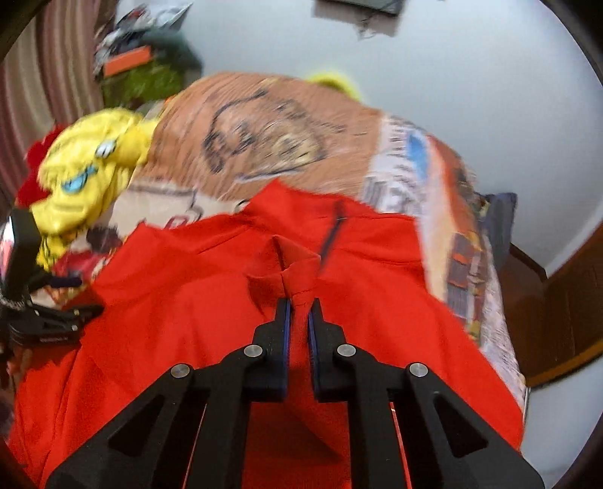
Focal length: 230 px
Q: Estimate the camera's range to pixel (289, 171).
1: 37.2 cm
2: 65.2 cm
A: 1
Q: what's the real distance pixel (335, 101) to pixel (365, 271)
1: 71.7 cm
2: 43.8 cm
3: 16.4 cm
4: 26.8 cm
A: 2
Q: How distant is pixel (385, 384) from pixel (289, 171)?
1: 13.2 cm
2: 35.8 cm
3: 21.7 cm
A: 2
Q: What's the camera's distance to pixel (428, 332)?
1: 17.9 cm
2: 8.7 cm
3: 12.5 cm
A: 1
